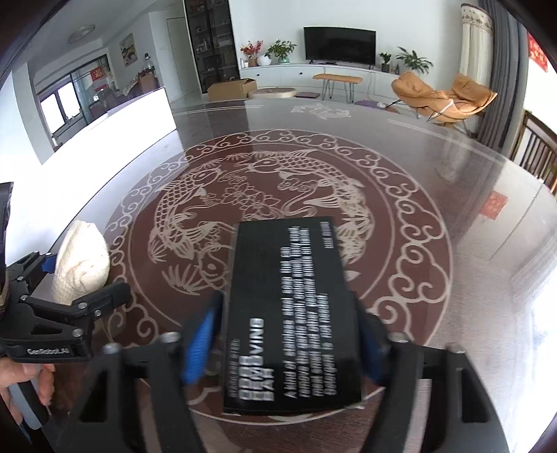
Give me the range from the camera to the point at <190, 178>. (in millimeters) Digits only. 232
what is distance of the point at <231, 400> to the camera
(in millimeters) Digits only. 68
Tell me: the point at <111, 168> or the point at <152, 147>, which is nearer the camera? point at <111, 168>
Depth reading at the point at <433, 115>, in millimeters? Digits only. 1088
